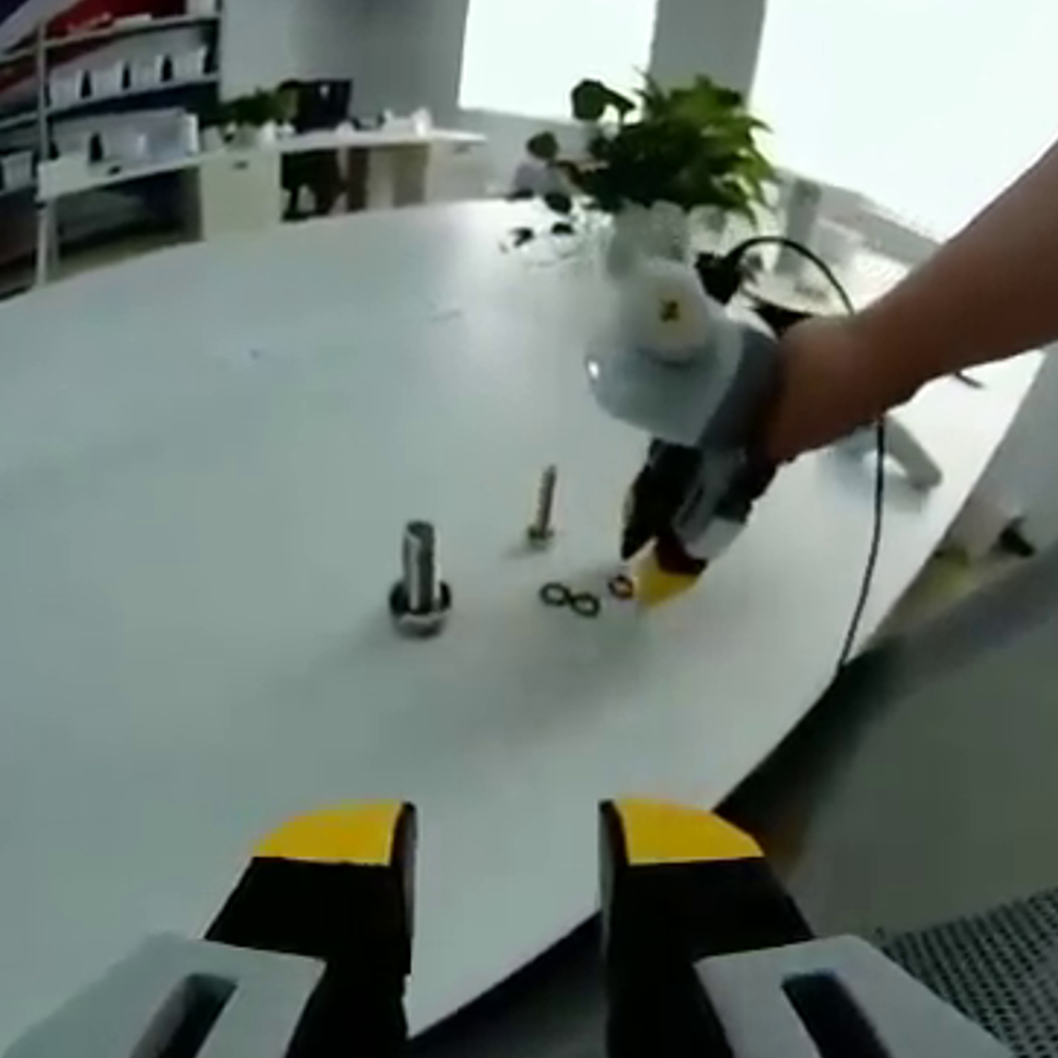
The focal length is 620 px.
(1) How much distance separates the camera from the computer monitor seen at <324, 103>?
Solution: Roughly 3110 mm
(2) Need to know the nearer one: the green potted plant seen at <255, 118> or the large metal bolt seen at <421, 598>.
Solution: The large metal bolt
